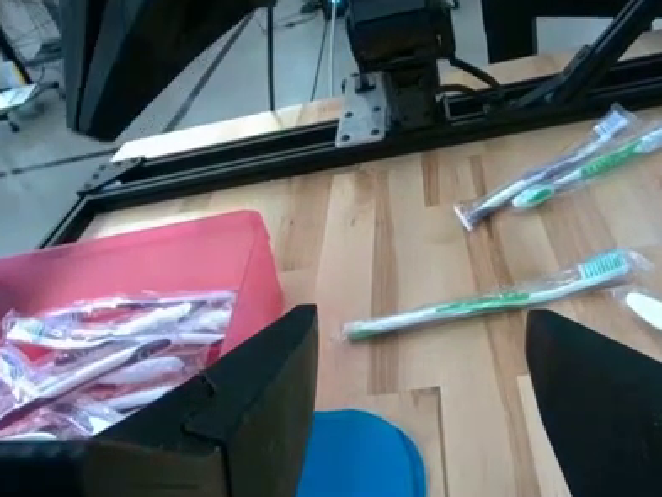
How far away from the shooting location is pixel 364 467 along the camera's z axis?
28.7 cm

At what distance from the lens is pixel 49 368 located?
390 mm

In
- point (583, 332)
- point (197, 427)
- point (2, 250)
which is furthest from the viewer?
point (2, 250)

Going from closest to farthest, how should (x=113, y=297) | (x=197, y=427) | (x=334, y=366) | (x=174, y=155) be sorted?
(x=197, y=427)
(x=334, y=366)
(x=113, y=297)
(x=174, y=155)

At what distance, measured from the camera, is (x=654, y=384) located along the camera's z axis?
7.0 centimetres

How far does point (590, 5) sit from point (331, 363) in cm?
56.6

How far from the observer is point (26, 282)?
45.8 cm

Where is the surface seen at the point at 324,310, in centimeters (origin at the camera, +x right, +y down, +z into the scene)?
(-0.4, 4.4, 39.2)

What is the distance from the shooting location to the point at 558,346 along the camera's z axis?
88 millimetres

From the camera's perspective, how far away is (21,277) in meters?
0.457

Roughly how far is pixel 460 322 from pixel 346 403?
0.089 metres

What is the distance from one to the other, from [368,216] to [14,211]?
2833 millimetres

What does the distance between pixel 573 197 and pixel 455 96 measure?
19.1 cm

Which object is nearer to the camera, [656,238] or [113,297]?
[656,238]

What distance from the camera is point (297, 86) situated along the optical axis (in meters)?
3.064

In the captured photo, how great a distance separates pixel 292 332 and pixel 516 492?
0.214m

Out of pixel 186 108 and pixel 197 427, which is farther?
pixel 186 108

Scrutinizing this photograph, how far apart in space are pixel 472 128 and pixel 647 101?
162 millimetres

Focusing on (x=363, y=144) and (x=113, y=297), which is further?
(x=363, y=144)

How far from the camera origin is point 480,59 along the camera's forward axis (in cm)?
80.7

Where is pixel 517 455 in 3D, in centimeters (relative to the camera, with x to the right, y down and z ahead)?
(9.4, 10.4, 27.0)

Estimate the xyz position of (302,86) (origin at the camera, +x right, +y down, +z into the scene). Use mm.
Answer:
(-154, -904, 3047)

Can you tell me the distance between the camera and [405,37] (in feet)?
1.531
